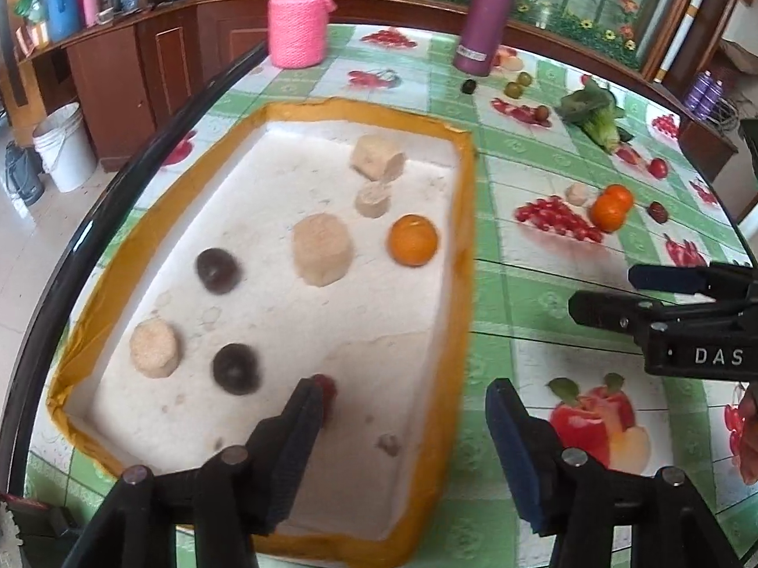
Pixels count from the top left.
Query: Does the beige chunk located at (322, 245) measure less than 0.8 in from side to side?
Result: no
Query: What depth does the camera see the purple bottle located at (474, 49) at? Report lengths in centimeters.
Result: 42.9 cm
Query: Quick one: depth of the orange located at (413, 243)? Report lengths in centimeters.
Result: 21.4 cm
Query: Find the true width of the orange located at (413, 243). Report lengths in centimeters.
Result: 3.1 cm
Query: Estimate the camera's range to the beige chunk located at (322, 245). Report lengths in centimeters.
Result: 19.5 cm
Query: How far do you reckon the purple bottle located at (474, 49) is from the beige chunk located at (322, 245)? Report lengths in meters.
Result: 0.434 m
